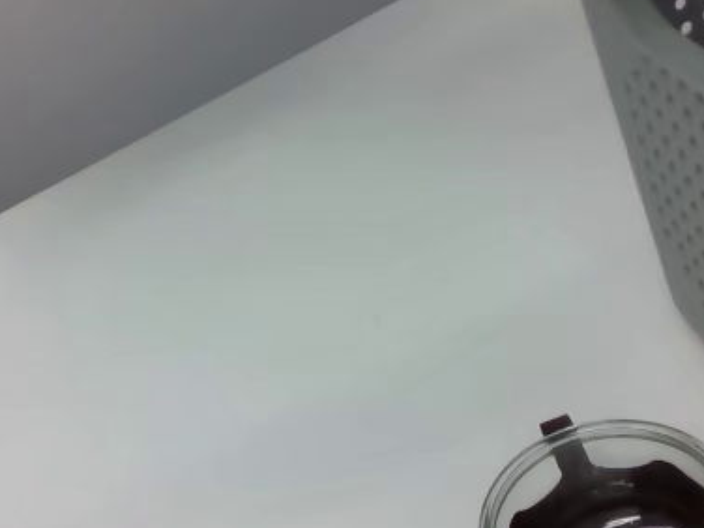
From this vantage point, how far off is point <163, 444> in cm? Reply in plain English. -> About 51.1 centimetres from the camera.
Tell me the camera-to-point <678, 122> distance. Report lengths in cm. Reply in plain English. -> That's 33.8 centimetres.
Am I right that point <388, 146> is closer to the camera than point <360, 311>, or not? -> Nope
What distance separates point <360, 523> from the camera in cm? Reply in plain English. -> I'd say 43.3 centimetres.
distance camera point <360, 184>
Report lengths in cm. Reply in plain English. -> Close to 61.3 centimetres.
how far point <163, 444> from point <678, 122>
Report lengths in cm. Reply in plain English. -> Looks like 27.9 centimetres.
